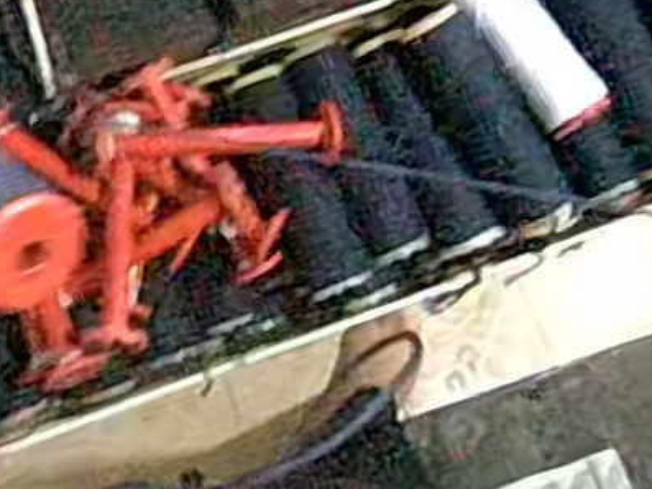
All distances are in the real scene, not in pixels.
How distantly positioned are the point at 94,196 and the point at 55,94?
2.95 inches

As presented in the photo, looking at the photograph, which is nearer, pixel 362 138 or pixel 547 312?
pixel 362 138

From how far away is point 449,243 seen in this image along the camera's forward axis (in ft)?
2.49

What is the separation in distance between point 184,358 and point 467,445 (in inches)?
27.03

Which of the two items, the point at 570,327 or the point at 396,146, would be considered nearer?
the point at 396,146

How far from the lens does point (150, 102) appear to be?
70.6 cm

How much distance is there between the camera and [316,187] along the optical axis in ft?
2.41

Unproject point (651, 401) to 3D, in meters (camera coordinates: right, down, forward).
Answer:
(0.381, 0.183, 1.396)

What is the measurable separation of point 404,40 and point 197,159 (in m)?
0.16

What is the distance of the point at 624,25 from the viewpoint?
2.580ft

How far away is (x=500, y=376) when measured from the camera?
4.555 ft

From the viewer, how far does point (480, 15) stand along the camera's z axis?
722mm

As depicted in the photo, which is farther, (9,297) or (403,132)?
(403,132)

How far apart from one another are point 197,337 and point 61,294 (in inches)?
4.07

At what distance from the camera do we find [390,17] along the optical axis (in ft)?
2.59

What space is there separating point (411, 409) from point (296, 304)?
61.6 centimetres

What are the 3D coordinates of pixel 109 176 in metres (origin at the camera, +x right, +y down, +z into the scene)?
(-0.136, -0.042, 0.667)

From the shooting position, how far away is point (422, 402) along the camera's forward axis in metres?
1.36

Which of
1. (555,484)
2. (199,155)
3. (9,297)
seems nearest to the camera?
(9,297)

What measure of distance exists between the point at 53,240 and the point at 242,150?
0.36m

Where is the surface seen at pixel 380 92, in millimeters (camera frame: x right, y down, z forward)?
(35, -102, 733)

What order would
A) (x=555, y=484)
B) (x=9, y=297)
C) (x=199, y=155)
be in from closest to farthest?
(x=9, y=297), (x=199, y=155), (x=555, y=484)

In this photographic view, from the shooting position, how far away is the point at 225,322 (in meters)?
0.75
